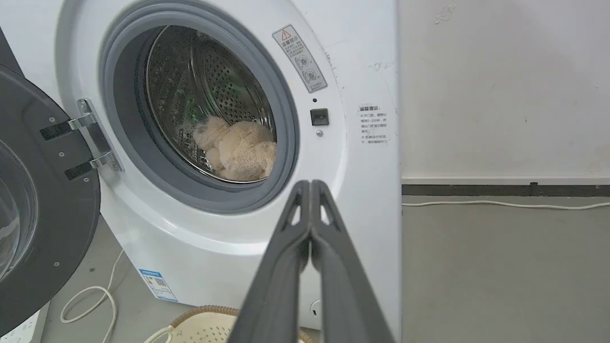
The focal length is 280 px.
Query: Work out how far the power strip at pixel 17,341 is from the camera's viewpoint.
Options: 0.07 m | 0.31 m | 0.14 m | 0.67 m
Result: 0.67 m
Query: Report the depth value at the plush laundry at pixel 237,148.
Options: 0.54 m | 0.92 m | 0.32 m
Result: 0.54 m
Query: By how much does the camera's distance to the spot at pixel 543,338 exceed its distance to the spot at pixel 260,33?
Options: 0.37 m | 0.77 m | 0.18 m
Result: 0.18 m
